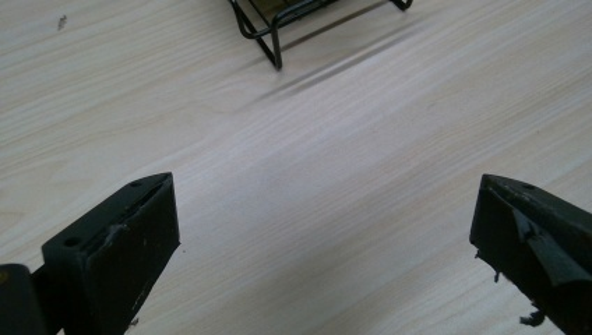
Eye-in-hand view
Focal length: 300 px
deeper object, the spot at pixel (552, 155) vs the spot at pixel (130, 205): the spot at pixel (552, 155)
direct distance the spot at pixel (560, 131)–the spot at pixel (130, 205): 22.9 cm
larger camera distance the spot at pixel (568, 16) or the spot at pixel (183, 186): the spot at pixel (568, 16)
